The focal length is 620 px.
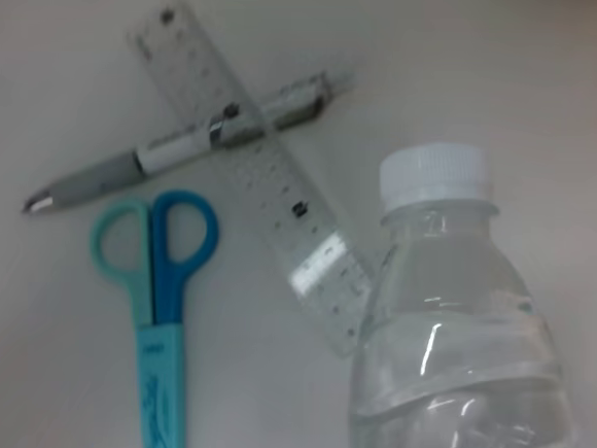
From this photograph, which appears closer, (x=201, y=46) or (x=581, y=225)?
(x=581, y=225)

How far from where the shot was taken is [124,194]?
0.262 meters

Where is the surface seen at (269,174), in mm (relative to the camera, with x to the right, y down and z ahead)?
(-12, -20, 254)

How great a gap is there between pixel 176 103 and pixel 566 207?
0.162 metres

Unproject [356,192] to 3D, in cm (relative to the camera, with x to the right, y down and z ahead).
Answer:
(2.3, -1.3, 24.6)

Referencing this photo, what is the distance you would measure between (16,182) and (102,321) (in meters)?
0.076

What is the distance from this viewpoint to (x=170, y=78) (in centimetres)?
27.4

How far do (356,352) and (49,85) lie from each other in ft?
0.594

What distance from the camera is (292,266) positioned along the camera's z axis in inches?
9.49

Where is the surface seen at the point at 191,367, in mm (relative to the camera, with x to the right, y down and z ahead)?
(-41, 55, 238)

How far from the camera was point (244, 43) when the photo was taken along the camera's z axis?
10.71 inches

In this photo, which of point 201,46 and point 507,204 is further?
point 201,46

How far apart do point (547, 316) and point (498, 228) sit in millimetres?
36

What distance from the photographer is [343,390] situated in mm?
226

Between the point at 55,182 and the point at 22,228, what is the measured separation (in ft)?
0.078

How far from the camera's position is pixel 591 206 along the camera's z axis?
0.752ft

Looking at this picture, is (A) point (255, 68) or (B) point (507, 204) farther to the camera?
(A) point (255, 68)

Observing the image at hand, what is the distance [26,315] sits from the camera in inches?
10.07

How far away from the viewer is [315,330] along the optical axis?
234mm

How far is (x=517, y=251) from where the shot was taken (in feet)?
0.752

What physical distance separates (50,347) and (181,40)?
0.462 feet
